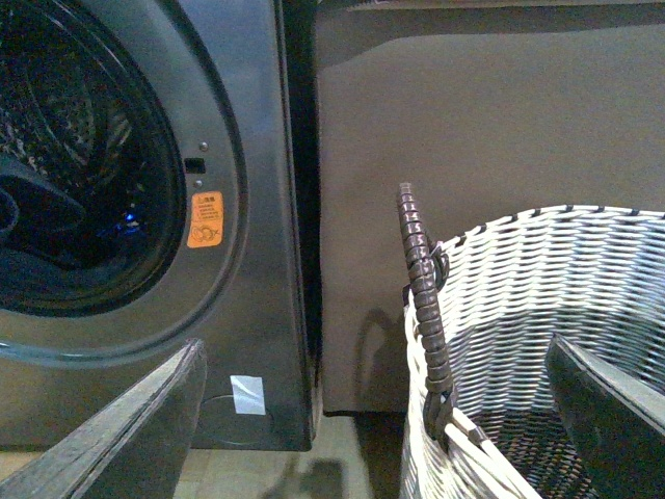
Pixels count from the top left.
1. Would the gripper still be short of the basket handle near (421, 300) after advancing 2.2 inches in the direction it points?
Yes.
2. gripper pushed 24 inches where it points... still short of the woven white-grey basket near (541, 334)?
No.
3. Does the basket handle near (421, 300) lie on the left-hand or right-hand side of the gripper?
Right.
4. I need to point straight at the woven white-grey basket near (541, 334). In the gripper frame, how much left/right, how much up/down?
Right 8.9 inches; down 9.4 inches.
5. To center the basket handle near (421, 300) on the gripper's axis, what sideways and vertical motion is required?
Right 1.3 inches; down 1.9 inches.
